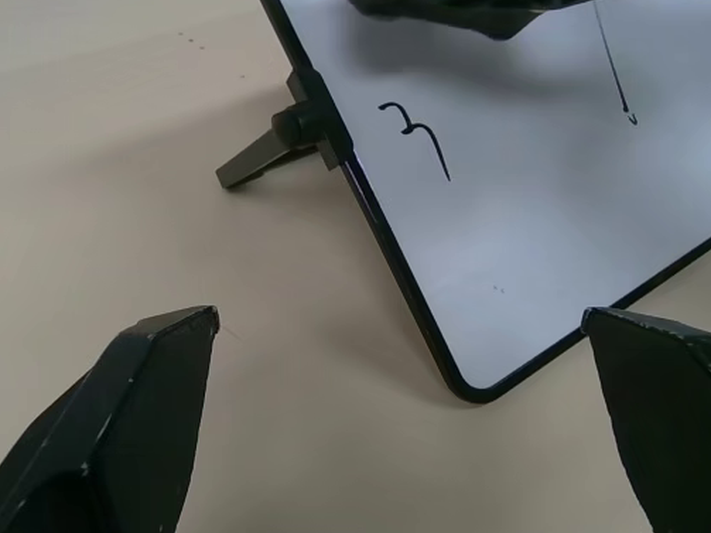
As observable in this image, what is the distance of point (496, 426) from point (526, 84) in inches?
4.92

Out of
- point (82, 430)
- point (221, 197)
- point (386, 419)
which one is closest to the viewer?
point (82, 430)

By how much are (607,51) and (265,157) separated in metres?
0.14

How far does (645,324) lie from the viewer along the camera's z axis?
84 mm

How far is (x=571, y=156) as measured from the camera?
0.21 meters

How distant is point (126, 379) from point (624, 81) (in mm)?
226

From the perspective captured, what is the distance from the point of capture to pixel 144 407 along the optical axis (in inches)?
2.72

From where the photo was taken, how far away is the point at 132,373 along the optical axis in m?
0.07

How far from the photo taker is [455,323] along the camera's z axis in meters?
0.19

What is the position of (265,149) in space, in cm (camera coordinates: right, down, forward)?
(-3.2, -4.2, 19.9)

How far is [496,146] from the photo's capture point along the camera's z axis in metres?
0.20

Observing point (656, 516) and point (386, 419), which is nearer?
point (656, 516)

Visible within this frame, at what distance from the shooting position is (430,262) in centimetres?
18.7

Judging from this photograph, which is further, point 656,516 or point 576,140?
point 576,140

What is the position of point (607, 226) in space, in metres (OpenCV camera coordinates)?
(0.096, -0.015, 0.212)

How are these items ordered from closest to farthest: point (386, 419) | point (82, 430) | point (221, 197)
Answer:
point (82, 430) → point (386, 419) → point (221, 197)

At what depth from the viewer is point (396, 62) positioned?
0.19m

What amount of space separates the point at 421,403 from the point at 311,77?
113 mm

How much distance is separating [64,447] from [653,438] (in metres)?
0.08

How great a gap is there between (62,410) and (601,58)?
0.748 ft

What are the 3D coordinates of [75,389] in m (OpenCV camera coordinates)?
(-0.034, 0.015, 0.068)

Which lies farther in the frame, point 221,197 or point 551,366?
point 221,197

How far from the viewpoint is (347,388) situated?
19.4 cm
